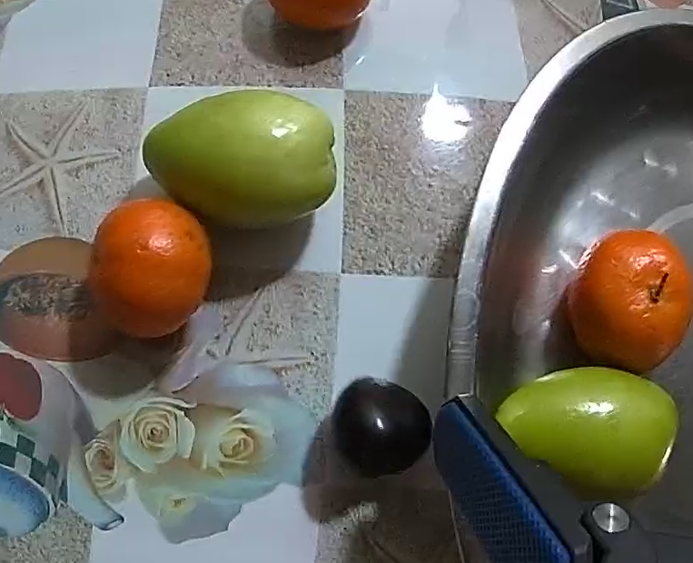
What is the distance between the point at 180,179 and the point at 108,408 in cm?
7.2

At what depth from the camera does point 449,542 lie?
153 millimetres

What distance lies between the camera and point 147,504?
0.487ft

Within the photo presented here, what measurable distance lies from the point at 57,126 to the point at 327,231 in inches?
3.99

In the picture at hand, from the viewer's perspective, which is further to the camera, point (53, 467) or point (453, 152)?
point (453, 152)

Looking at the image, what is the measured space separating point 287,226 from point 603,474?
117 mm

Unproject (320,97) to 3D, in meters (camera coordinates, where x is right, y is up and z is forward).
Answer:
(-0.007, 0.060, 0.178)

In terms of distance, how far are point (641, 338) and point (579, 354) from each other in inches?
1.15

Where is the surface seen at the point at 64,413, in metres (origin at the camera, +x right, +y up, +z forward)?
(-0.083, -0.042, 0.151)

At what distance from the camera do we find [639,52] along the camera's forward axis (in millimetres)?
160

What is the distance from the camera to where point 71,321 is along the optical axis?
15.8 centimetres

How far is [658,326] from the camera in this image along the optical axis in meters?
0.14

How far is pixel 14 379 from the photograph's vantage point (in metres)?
0.15

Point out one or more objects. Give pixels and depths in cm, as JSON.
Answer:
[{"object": "green fruit", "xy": [587, 430], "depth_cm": 13.2}, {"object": "steel bowl", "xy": [653, 88], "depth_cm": 17.1}, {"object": "dark plum", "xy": [382, 426], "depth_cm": 13.9}]

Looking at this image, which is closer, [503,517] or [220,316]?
[503,517]

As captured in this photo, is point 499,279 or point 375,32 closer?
point 499,279

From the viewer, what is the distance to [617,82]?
0.16m

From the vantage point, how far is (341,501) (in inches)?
6.05
